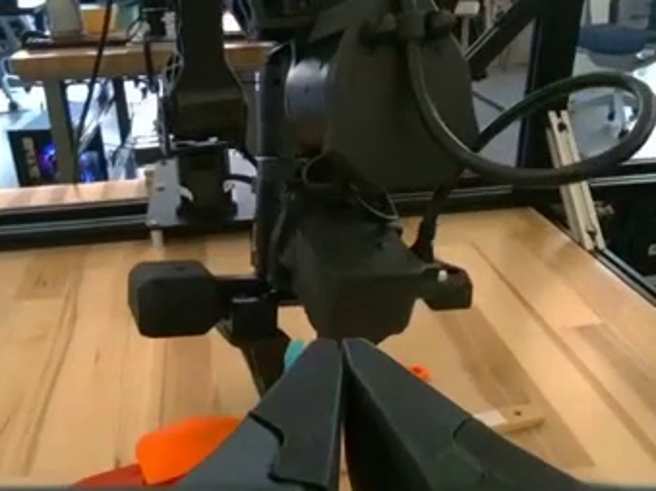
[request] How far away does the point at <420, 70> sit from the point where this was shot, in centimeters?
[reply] 23.6 cm.
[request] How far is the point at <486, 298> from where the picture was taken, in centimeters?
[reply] Somewhere near 54.3 cm.
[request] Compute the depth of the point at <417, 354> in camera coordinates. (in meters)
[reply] It's 0.470 m away.
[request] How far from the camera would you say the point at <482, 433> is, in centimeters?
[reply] Somewhere near 7.1 cm.
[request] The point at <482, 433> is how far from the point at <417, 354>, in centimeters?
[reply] Best guess: 40.6 cm.
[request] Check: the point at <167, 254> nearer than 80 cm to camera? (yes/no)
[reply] yes
